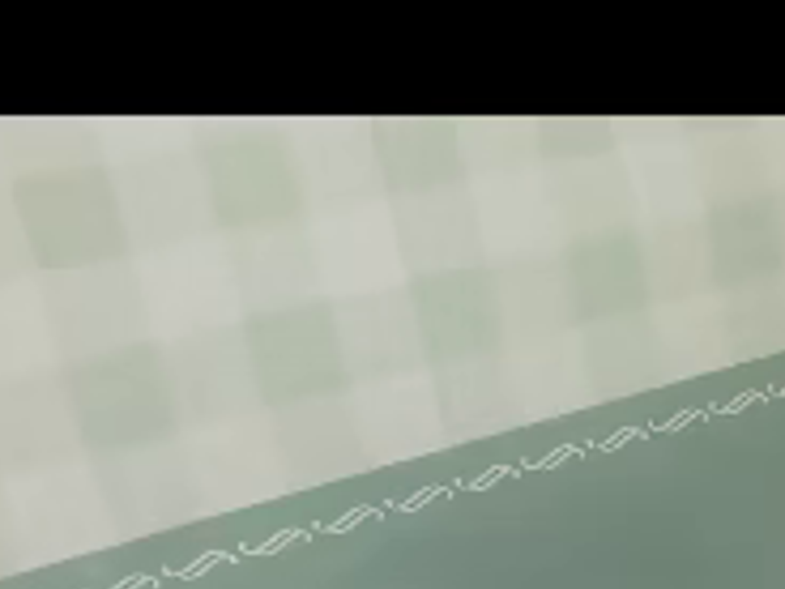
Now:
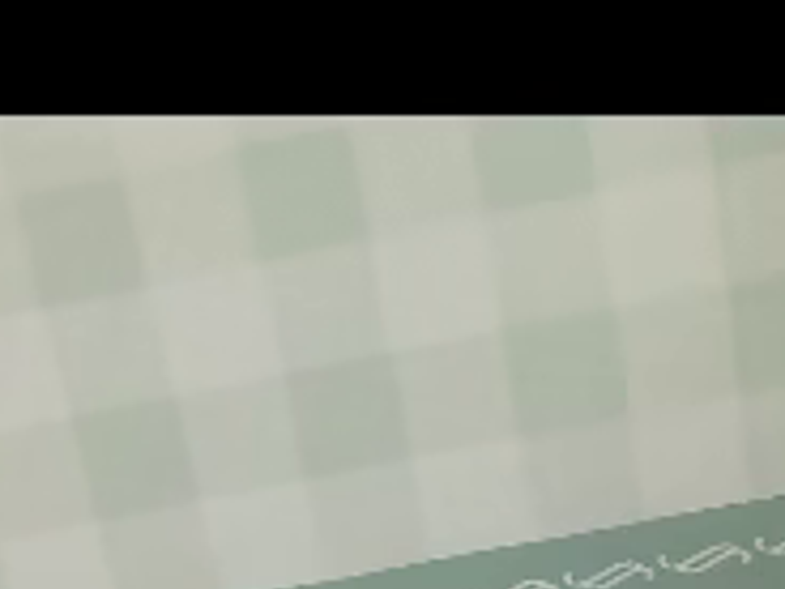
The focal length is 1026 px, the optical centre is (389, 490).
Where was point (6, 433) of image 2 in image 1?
out of view
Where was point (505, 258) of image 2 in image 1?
[241, 267]
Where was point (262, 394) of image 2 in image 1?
[45, 386]
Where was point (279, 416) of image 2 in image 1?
[61, 403]
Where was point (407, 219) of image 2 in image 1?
[160, 238]
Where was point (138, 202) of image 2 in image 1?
out of view
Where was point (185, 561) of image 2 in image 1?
out of view
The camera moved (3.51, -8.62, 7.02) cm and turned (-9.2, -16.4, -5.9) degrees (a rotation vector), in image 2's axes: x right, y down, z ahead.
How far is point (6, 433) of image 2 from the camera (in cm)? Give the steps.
In image 1: out of view, so can't triangulate
Depth by eye ≈ 36.6 cm
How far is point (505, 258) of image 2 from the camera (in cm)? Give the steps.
In image 1: (241, 267)
Lens distortion: small
Corrected for the turn = (241, 267) rotated by (9.2, 16.4, 5.9) degrees = (571, 85)
Shift in y = 85 - 258 = -173 px
Pixels from centre = 85 - 490 = -405 px
Depth = (focal length * move down - pixels from centre * move ahead) / shift = (1026 * (-8.62) - (-405) * 7.02) / (-173) = (-8844.12 - (-2843.1)) / (-173) = -6001.02 / (-173) = 34.7 cm
